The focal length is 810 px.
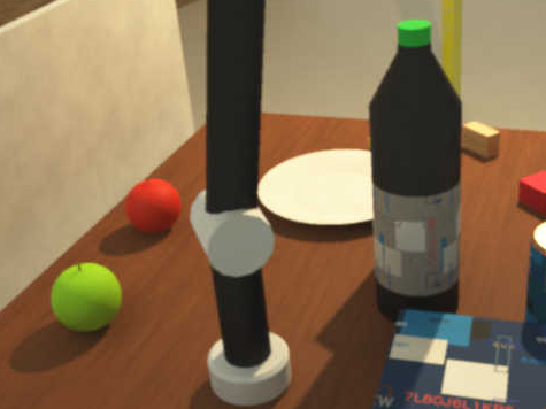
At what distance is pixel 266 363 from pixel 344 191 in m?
0.402

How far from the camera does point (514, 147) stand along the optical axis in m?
1.194

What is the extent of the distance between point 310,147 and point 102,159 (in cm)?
32.1

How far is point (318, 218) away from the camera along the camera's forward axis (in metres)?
1.040

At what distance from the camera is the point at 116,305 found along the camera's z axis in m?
0.879

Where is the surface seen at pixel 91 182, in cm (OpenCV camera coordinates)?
(-27.2, -3.3, 120.1)

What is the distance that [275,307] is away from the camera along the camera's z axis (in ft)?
2.958

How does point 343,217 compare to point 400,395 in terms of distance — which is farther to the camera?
point 343,217

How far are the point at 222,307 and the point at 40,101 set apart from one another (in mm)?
486

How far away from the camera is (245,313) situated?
73.3cm

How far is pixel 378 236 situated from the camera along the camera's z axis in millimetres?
826

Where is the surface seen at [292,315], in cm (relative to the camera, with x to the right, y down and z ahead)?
(2.1, 12.1, 88.6)

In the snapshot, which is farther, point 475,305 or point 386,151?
point 475,305

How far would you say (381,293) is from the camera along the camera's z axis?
0.860 metres

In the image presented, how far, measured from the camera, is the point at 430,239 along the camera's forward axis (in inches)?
31.38

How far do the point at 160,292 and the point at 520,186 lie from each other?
47.9 centimetres
